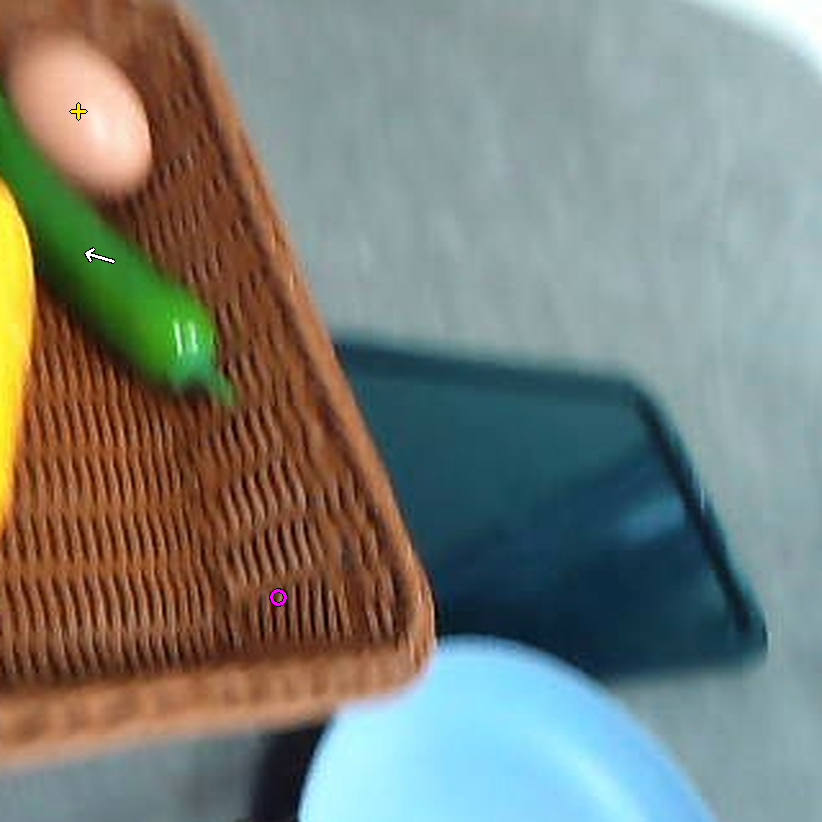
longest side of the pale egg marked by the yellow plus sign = 65 mm.
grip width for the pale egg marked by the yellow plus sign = 40 mm.
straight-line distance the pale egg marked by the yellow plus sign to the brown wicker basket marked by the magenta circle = 184 mm.
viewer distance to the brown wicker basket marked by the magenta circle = 372 mm.
